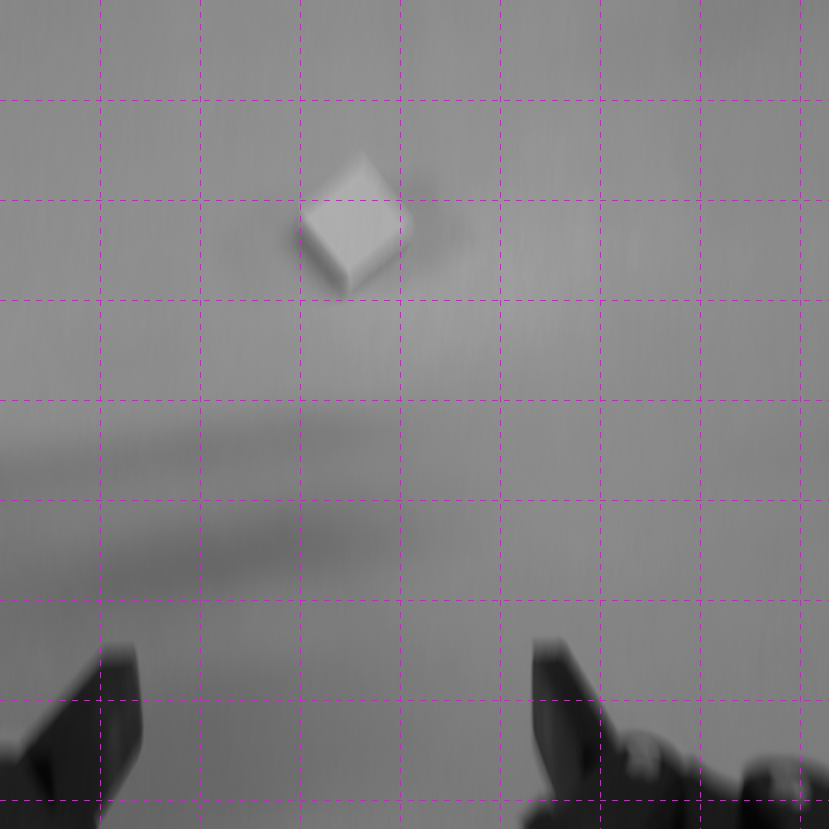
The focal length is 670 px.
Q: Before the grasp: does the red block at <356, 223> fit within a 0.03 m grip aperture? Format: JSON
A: {"estimate": false}
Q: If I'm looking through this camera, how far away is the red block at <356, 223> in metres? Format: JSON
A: {"estimate_m": 0.471}
